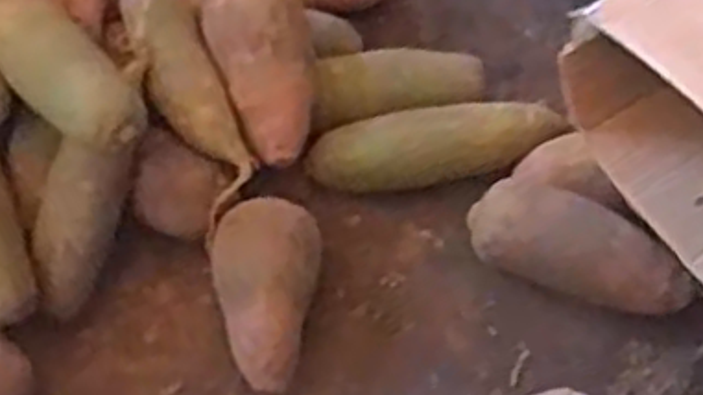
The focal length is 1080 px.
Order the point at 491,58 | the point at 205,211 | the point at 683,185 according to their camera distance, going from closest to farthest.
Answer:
the point at 683,185 < the point at 205,211 < the point at 491,58

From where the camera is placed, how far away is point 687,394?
0.757 m

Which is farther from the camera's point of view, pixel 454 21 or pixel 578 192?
pixel 454 21

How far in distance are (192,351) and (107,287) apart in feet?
0.278

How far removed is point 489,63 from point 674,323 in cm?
27.6

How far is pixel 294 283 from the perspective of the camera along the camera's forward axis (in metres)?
0.756

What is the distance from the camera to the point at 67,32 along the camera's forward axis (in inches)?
28.66

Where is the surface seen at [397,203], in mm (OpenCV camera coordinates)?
(36, 5, 844)

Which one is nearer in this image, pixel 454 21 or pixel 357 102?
pixel 357 102

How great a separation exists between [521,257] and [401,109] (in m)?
0.156

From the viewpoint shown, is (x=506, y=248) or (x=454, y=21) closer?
(x=506, y=248)

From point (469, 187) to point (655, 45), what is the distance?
0.275 meters

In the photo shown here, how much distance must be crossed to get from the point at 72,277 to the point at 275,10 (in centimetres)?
23.9

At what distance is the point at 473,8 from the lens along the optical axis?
0.951 m

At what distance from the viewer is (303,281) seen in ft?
2.486

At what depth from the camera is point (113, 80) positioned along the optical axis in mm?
724

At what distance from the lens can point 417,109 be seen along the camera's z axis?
2.721 ft

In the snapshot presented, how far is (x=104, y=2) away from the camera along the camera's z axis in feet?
2.897

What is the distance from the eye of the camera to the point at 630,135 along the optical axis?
0.731 meters

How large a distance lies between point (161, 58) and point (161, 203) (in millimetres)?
105

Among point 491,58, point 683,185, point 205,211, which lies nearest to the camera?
point 683,185

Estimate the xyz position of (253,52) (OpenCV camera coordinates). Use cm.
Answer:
(-7.1, -10.5, 79.8)

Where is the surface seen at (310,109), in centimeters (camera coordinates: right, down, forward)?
(-3.0, -6.5, 81.4)
